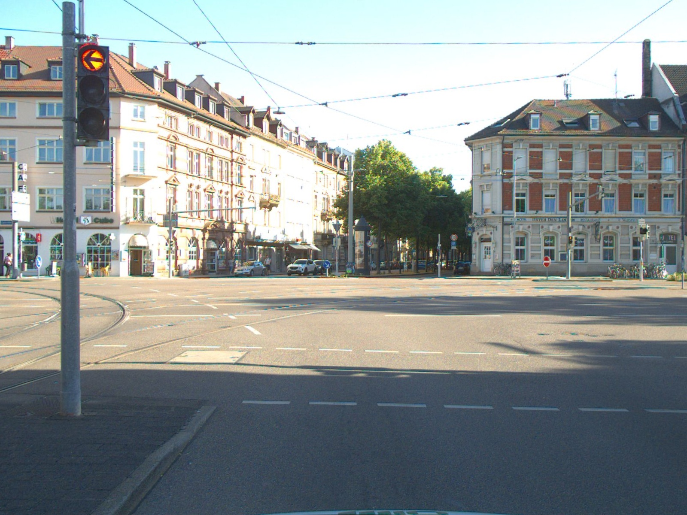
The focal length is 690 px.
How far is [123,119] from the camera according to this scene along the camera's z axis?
5741cm

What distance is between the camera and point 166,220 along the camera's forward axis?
58706 mm

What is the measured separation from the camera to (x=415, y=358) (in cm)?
1016

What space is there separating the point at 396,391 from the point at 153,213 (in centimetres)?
5403

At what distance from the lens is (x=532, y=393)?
7.73 meters

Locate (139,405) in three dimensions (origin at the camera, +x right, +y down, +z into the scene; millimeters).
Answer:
(-1970, 1362, 6745)

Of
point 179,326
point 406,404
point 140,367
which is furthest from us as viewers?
point 179,326

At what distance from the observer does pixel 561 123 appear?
193 ft

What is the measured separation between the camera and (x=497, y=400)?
23.9 feet

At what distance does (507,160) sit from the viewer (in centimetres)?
5764

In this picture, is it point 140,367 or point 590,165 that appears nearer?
point 140,367

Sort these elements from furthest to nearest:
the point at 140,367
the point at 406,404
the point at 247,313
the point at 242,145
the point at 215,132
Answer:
the point at 242,145 → the point at 215,132 → the point at 247,313 → the point at 140,367 → the point at 406,404

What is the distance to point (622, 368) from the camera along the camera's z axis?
9551 mm

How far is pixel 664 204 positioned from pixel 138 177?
4488cm

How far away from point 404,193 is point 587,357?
58.8 meters

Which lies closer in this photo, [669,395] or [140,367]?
[669,395]

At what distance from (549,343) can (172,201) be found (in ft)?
177

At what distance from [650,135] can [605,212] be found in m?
7.01

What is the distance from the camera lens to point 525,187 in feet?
189

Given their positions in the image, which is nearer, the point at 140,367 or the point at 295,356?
the point at 140,367

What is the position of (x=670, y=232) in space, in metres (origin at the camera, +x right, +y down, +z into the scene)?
(27.53, -1.97, 57.94)

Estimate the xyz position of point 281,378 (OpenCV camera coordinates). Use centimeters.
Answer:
(-74, 138, 831)

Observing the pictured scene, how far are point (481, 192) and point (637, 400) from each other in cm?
5288
